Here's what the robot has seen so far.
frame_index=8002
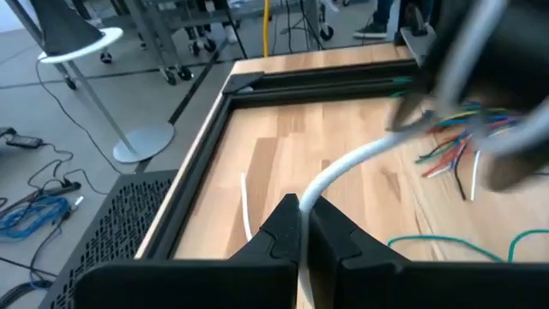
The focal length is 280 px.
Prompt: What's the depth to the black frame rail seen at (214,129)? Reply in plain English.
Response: I'd estimate 380 mm.

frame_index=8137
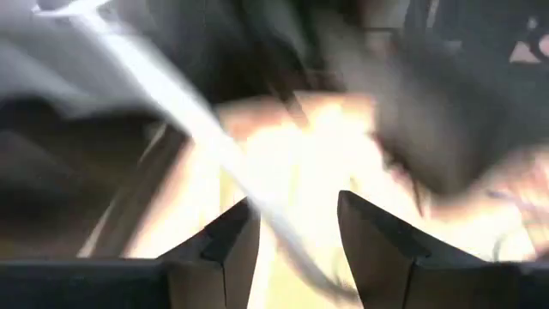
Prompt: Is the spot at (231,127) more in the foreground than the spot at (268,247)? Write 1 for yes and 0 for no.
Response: 0

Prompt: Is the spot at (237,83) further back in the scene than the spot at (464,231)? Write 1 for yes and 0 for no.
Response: 0

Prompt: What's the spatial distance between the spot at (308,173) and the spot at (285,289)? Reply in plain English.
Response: It comes to 125 mm.

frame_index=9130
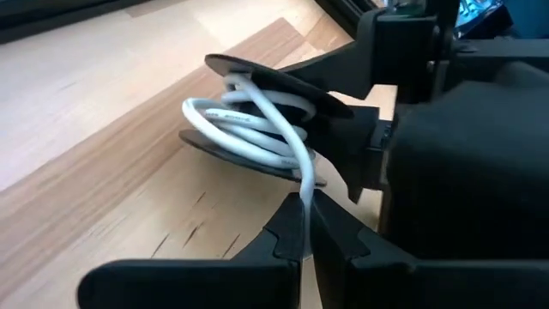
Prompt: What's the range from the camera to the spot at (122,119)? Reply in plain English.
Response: That's 126 mm.

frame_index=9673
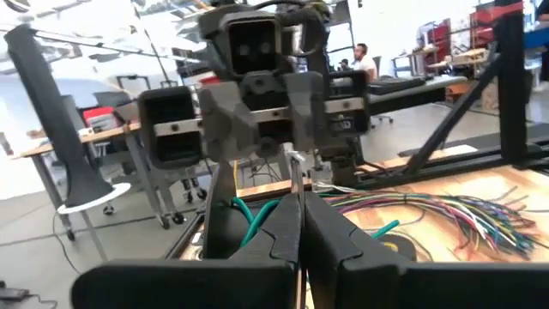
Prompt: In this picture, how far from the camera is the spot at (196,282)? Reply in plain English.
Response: 34 mm or so.

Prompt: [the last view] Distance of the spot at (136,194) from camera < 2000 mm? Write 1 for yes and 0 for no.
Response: 0

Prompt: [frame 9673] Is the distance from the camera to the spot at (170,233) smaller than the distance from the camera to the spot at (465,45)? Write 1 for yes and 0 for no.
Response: 1

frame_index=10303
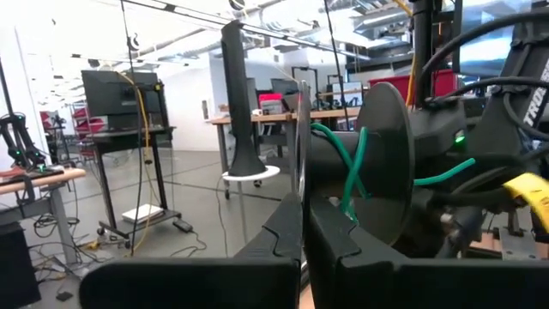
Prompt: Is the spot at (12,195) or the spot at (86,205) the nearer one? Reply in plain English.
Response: The spot at (12,195) is the nearer one.

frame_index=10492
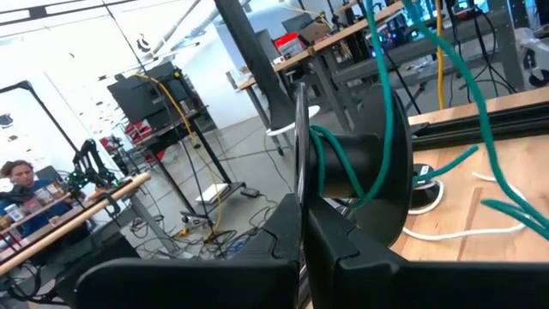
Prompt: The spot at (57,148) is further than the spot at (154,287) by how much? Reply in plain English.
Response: 2493 mm.

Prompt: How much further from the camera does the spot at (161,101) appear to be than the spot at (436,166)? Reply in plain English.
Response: My estimate is 1941 mm.

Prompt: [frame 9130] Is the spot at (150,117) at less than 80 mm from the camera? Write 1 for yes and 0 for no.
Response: 0

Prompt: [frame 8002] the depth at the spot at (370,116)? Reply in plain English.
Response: Around 367 mm.

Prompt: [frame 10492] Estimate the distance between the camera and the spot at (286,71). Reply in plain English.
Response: Roughly 2864 mm.

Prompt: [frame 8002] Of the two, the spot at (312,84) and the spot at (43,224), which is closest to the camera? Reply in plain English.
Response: That would be the spot at (312,84).

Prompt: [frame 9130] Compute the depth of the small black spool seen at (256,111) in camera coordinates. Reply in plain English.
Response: It's 127 mm away.

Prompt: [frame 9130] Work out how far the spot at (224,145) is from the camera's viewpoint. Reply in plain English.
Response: Looks like 109 mm.

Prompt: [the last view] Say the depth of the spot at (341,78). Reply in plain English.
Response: The camera is 2324 mm from the spot at (341,78).

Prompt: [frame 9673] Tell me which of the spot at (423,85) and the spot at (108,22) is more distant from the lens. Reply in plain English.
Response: the spot at (108,22)

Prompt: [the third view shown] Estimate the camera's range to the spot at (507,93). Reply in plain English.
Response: I'd say 78 mm.

